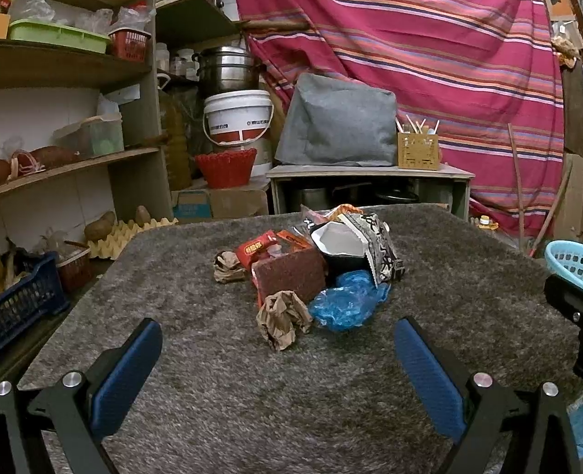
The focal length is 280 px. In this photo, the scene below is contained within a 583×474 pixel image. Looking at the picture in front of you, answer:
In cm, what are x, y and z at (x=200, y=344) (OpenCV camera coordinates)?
(-9.2, 10.9, 26.5)

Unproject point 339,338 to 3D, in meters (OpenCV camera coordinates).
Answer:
(0.048, 0.099, 0.265)

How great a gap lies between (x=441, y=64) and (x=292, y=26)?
29.62 inches

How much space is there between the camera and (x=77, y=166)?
0.499 m

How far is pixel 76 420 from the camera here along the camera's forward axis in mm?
44

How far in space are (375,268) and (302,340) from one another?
113 millimetres

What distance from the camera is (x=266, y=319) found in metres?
0.261

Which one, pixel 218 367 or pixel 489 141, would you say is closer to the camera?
pixel 218 367

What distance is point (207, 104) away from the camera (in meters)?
1.085

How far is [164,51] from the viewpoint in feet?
3.282

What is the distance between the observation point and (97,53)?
49.2 cm

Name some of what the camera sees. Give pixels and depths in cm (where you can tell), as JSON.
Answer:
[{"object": "crumpled brown paper", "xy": [283, 318], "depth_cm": 26.1}, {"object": "blue plastic bag", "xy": [348, 299], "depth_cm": 24.0}, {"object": "red wrapper", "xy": [256, 248], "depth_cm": 31.7}, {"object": "dark blue crate", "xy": [6, 312]}, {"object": "brown sponge block", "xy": [289, 273], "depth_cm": 31.3}, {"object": "low cabinet", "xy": [368, 178]}]

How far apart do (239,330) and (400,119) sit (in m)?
1.250

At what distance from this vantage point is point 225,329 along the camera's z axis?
289 millimetres

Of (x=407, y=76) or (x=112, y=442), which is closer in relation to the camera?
(x=112, y=442)

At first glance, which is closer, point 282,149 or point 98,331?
point 98,331

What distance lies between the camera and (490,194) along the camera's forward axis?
4.104 ft

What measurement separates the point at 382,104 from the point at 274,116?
1.659 feet
